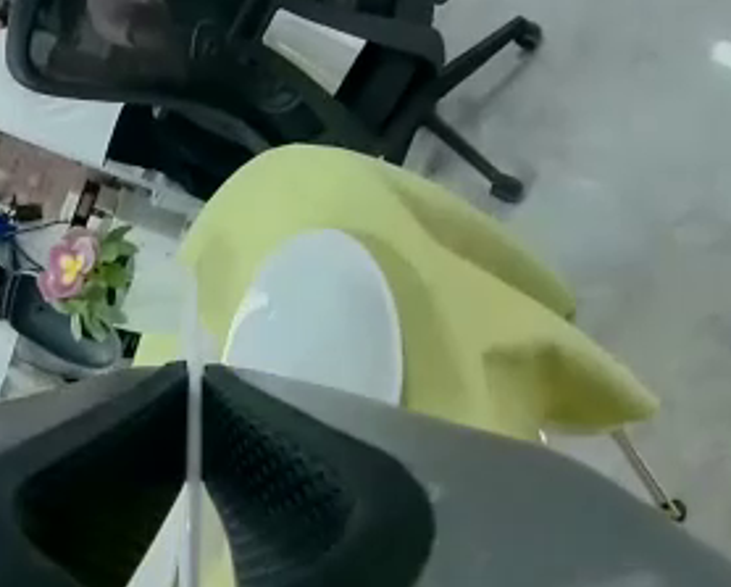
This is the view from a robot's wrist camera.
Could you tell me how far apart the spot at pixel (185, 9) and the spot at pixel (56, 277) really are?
Straight-line distance, the spot at pixel (185, 9) to the spot at pixel (56, 277): 0.469 metres.
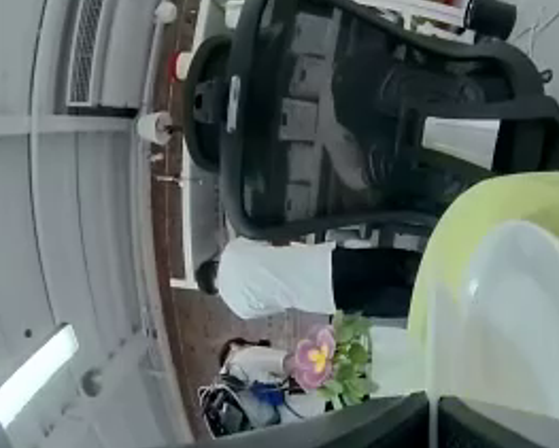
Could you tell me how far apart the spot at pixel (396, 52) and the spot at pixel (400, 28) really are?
Straight-line distance, the spot at pixel (396, 52) to the spot at pixel (400, 28): 0.049 metres.
